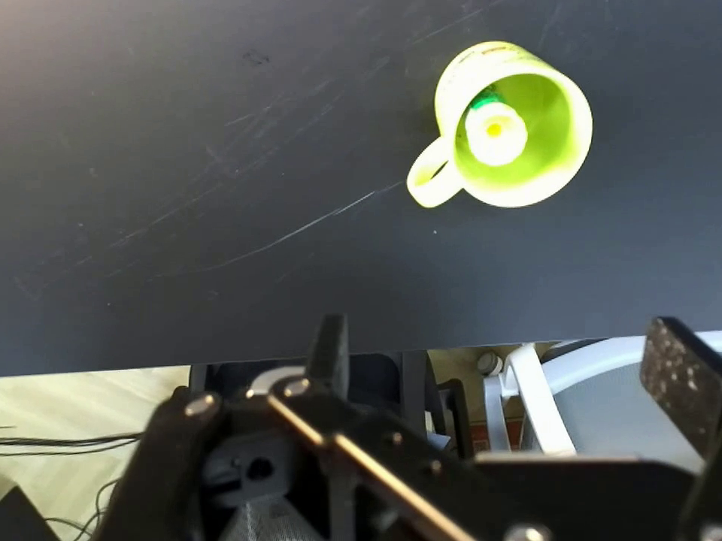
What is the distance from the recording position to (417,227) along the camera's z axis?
46.5 centimetres

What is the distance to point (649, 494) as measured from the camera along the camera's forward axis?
0.281 feet

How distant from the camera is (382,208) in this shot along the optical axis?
17.99 inches

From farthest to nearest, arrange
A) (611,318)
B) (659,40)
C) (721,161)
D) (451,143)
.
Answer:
(611,318) > (721,161) > (659,40) > (451,143)

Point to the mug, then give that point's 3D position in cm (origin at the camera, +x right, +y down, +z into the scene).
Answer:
(577, 143), at (13.3, -7.7, 33.0)

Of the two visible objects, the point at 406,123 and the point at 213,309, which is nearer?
the point at 406,123

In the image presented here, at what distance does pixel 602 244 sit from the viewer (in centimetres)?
47.1

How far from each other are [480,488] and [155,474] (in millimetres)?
52

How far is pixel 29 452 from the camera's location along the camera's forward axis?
1.781 meters

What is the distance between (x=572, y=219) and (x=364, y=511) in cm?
41.0

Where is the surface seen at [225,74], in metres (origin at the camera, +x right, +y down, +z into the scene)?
(-0.097, -0.141, 0.404)

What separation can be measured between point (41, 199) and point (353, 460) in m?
0.457

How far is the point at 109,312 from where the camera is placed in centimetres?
51.7

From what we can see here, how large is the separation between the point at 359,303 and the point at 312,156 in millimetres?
145

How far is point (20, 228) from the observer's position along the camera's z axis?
473mm

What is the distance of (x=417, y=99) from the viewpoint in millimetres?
410

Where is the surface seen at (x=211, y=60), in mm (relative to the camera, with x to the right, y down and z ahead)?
(-105, -149, 400)

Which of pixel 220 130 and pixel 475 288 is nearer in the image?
pixel 220 130
